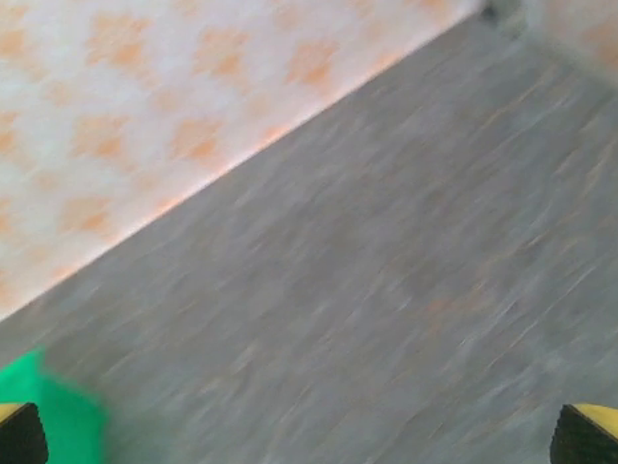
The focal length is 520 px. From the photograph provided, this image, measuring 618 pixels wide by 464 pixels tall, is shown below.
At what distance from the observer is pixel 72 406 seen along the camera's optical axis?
38.6cm

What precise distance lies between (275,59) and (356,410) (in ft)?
1.127

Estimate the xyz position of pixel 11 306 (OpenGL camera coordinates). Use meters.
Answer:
(-0.333, -0.083, -0.569)

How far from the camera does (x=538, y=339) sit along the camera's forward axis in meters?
0.315

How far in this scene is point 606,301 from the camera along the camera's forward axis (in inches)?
12.29

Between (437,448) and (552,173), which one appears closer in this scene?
(437,448)

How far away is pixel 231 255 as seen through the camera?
1.522ft

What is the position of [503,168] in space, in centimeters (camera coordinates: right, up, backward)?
(14.8, 4.9, -40.0)

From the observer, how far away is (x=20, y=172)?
492mm

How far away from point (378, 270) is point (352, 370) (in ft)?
0.258

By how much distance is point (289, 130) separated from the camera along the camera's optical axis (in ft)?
1.861

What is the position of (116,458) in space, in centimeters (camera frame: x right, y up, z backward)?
(-14.6, -17.2, -38.8)

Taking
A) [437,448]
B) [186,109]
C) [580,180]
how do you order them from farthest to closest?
[186,109]
[580,180]
[437,448]

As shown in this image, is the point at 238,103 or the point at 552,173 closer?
the point at 552,173

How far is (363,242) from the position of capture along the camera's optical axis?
0.413 metres

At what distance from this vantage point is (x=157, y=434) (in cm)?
38.6

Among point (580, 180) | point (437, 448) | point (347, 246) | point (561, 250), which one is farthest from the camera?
point (347, 246)

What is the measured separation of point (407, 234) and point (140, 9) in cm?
29.6

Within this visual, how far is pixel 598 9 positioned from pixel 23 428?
519mm

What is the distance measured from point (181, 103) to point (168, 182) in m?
0.093

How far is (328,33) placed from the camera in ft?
1.696

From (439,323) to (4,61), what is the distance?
409mm

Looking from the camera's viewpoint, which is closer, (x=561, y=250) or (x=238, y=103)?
(x=561, y=250)
